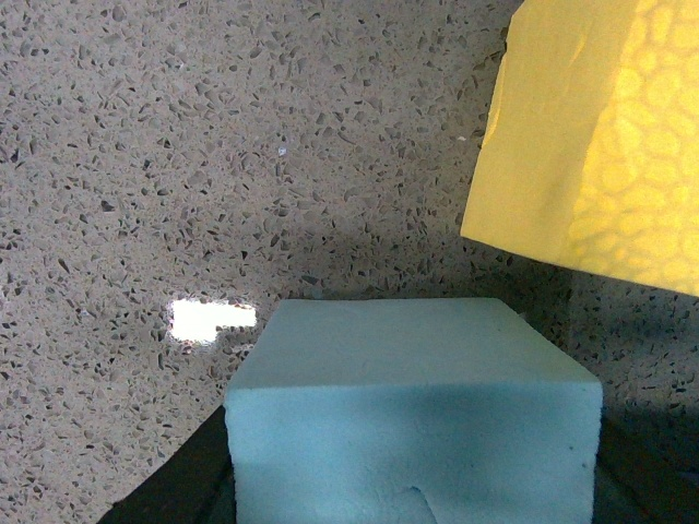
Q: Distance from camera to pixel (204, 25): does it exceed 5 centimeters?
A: Yep.
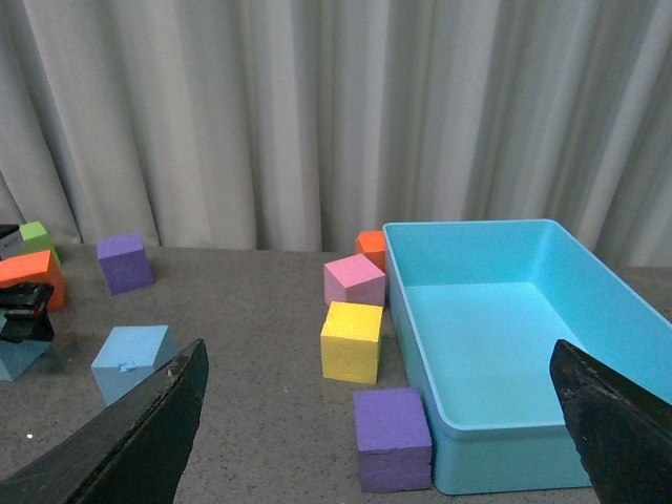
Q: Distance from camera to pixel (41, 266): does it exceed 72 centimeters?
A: Nope.
